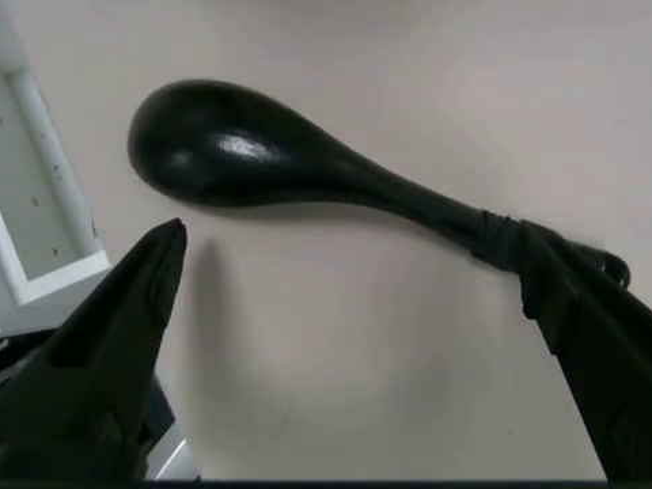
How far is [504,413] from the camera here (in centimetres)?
14.1

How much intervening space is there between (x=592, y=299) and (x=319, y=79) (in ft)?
0.340

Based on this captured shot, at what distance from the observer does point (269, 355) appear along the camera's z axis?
0.449ft

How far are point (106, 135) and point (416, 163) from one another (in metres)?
0.100

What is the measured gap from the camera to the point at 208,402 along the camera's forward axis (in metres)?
0.134

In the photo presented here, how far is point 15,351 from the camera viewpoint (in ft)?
2.196

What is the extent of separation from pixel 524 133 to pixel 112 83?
0.453ft

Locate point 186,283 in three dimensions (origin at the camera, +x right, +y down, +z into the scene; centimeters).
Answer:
(-4.4, 1.2, 13.8)

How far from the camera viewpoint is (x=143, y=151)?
0.126 m

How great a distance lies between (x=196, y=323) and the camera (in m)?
0.136

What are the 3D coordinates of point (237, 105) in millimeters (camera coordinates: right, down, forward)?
(-25, -38, 121)

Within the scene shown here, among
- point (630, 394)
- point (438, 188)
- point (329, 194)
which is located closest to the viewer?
point (630, 394)

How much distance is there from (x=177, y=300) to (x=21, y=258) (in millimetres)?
359

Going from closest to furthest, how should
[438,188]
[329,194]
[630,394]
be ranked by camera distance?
[630,394]
[329,194]
[438,188]

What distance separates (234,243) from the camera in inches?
5.48

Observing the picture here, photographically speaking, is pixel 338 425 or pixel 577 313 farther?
pixel 338 425

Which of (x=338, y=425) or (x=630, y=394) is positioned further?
(x=338, y=425)

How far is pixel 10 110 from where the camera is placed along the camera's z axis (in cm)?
51.5

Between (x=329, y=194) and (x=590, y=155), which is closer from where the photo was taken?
(x=329, y=194)

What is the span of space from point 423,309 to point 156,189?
9.1 centimetres

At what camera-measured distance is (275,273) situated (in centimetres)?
13.9

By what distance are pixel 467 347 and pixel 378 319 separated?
30 mm

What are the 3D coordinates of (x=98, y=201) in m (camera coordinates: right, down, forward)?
(-0.072, -0.013, 0.138)
